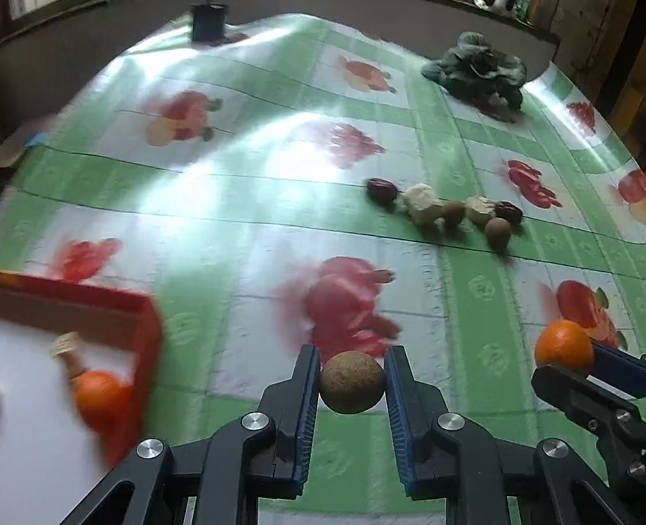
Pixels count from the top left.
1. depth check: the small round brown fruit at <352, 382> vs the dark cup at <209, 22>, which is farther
the dark cup
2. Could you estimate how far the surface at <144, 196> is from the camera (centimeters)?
28.0 centimeters
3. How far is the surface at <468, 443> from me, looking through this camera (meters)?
0.067 meters
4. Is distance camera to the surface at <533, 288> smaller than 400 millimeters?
yes
